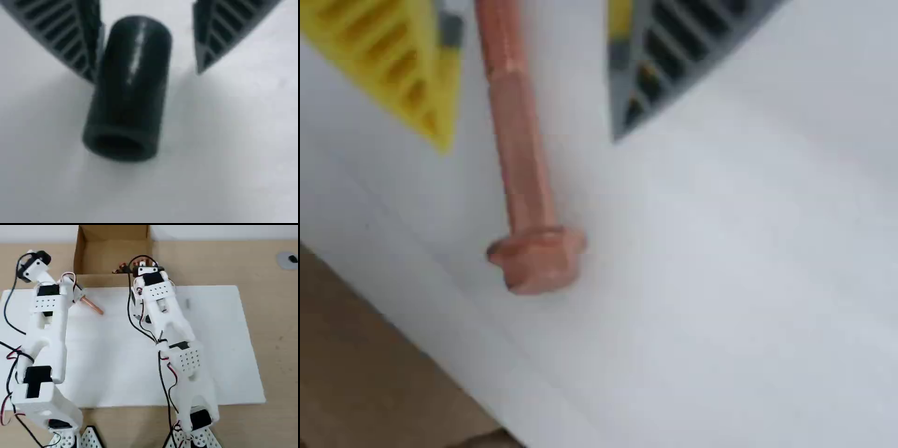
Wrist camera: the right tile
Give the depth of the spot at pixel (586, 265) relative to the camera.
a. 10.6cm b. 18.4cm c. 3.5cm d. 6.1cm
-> b
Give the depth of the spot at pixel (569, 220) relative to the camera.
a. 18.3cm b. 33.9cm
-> a
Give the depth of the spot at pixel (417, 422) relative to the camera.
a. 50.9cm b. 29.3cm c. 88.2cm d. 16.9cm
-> d
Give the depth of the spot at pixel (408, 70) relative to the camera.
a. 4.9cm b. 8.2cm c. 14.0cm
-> b
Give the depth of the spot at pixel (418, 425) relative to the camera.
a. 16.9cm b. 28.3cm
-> a
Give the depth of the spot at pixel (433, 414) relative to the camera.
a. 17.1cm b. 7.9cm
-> a
